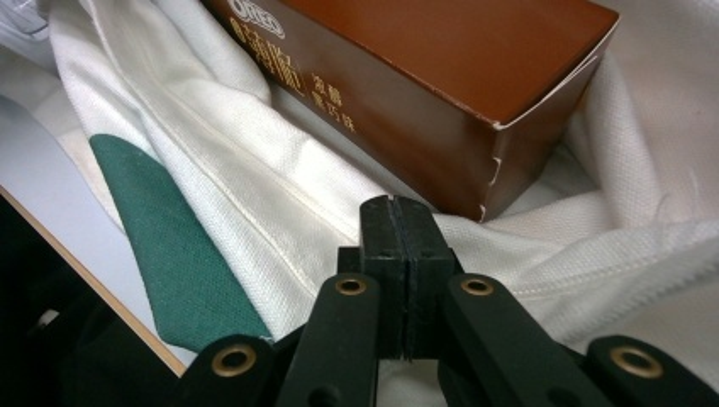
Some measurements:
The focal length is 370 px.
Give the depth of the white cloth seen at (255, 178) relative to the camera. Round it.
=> 12 cm
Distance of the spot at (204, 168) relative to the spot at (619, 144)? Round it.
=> 13 cm
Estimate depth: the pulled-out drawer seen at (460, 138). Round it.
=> no pulled-out drawer visible
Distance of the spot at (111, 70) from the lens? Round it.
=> 15 cm
